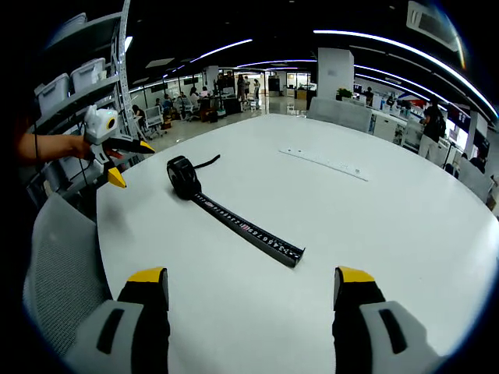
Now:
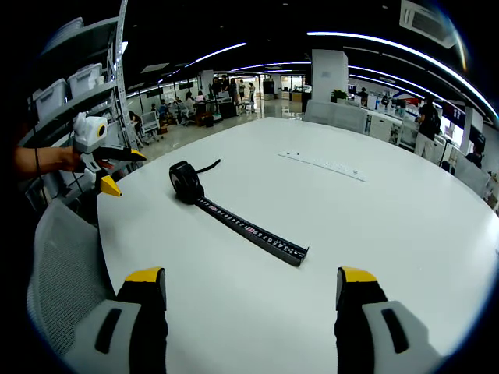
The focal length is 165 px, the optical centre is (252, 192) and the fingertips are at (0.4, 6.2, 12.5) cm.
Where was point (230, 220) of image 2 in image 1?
[226, 217]
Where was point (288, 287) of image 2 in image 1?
[282, 288]
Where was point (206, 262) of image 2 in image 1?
[200, 260]
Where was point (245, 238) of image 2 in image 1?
[240, 236]
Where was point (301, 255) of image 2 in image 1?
[297, 256]
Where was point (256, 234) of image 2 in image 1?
[252, 232]
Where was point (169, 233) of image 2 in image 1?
[165, 229]
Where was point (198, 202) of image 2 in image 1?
[195, 198]
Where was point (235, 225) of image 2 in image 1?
[231, 222]
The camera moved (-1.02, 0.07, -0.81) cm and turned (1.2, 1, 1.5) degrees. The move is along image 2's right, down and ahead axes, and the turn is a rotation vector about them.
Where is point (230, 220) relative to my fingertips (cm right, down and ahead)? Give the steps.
In image 1: (226, 217)
Lens distortion: small
Without the rotation = (226, 217) rotated by (-1.2, -1, -1.5) degrees = (224, 221)
Disparity in x = 224 - 230 = -6 px, too small to triangulate
Depth by eye ≈ 29.1 cm
Right of the camera ≈ -3.9 cm
Down from the camera ≈ 5.1 cm
From the fingertips = (right, down, depth) - fingertips = (-3.9, 5.1, 29.1) - (0.4, 6.2, 12.5) = (-4.3, -1.1, 16.6) cm
Between the fingers? no
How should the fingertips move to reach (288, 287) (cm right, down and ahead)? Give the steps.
In image 1: (282, 288)
Lens distortion: too large to triangulate
Depth by eye ≈ 19.4 cm
Right of the camera ≈ 5.0 cm
Down from the camera ≈ 12.9 cm
From the fingertips = (right, down, depth) - fingertips = (5.0, 12.9, 19.4) - (0.4, 6.2, 12.5) = (4.6, 6.7, 6.9) cm
Between the fingers? no
